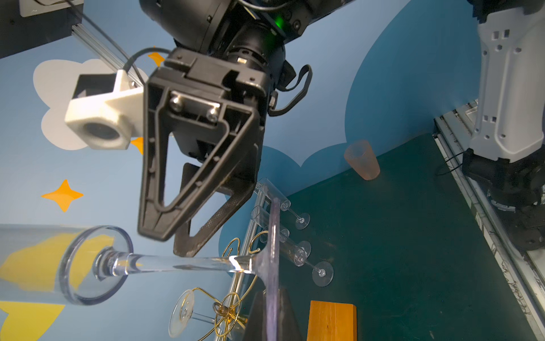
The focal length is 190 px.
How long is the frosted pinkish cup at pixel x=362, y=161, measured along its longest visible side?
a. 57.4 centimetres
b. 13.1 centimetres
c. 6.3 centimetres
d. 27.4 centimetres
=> b
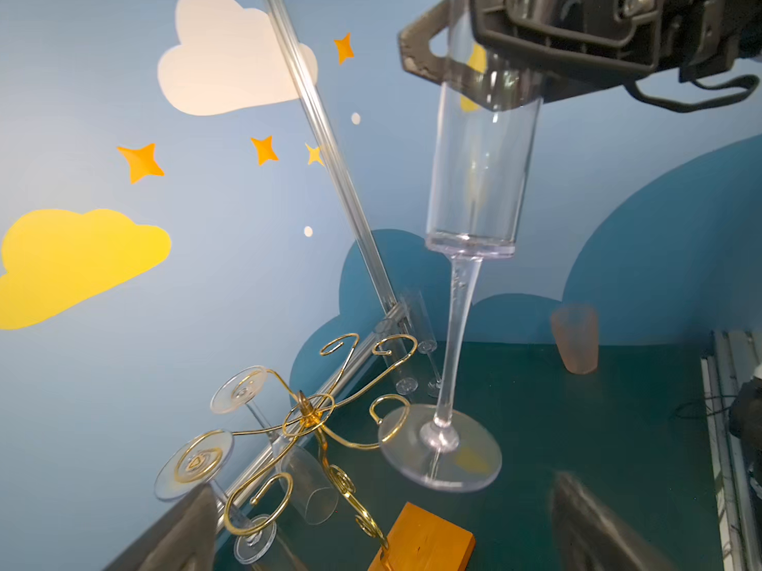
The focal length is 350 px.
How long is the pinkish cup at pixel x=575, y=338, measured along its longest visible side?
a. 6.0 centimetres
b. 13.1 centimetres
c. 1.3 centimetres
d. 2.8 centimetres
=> b
